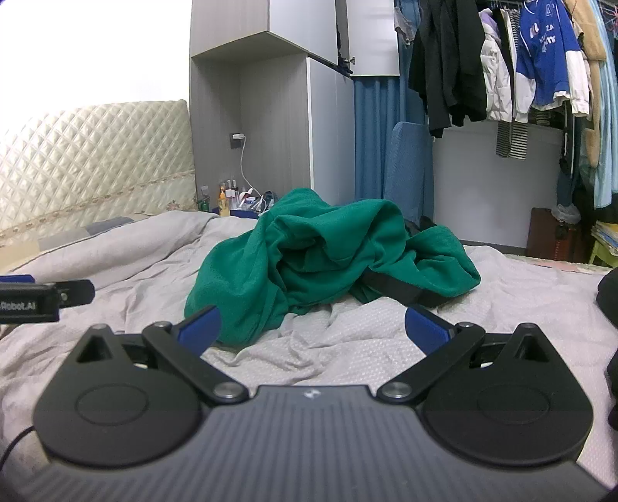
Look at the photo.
The camera's distance to pixel (129, 245) comes out to 0.6m.
From the viewpoint of this photo, pixel (411, 200) is 1.5m away.
Measured from the camera, the closer of pixel (311, 140) and pixel (334, 170) is pixel (311, 140).
